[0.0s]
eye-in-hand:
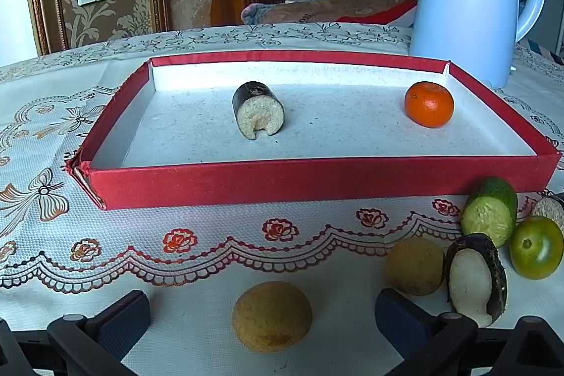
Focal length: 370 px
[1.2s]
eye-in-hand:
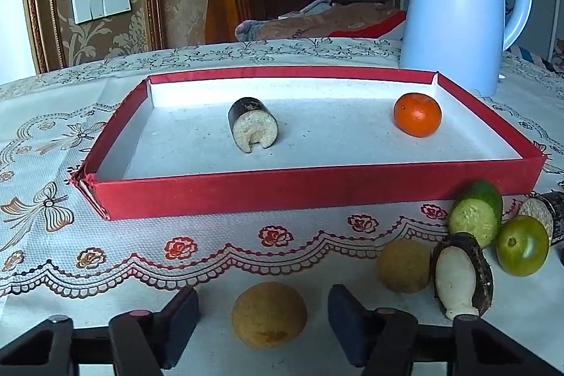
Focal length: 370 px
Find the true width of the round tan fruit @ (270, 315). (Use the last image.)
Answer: Maybe 32 mm.
